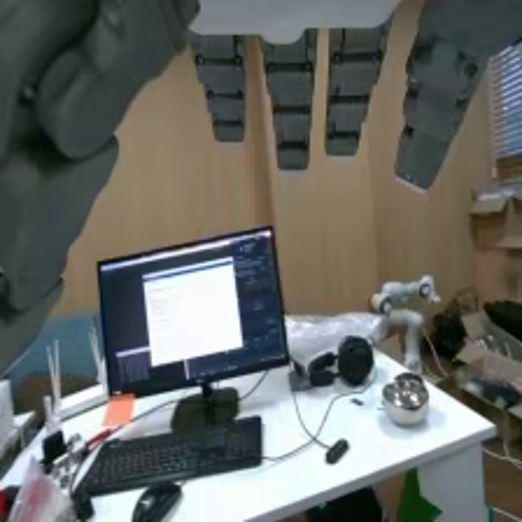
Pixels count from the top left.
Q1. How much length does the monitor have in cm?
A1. Approximately 53.7 cm.

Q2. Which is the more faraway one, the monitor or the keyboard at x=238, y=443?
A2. The monitor is more distant.

